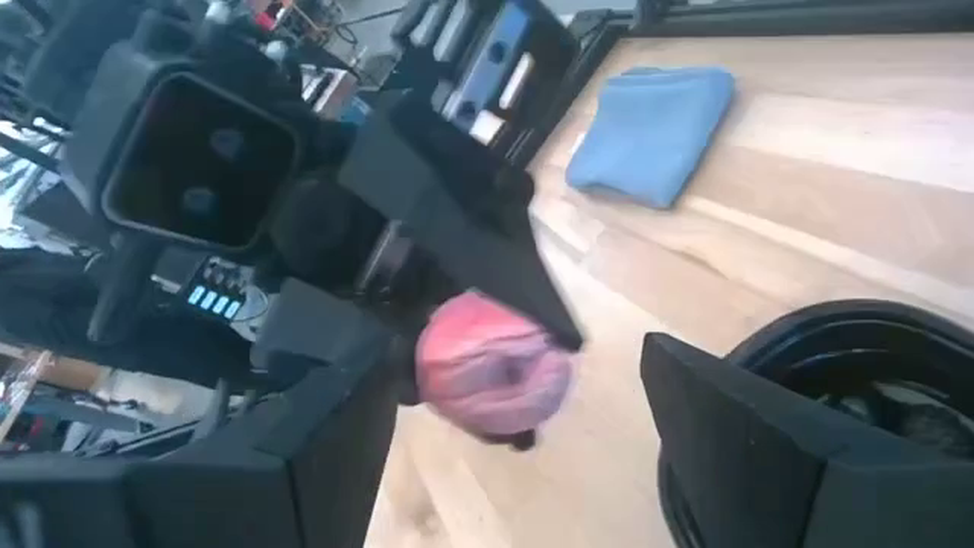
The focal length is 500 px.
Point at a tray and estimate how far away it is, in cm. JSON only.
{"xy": [853, 358], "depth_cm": 23.9}
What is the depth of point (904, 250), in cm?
26.3
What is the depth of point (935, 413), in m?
0.215
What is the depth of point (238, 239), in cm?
14.5
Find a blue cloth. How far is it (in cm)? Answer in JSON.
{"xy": [655, 113], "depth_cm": 43.2}
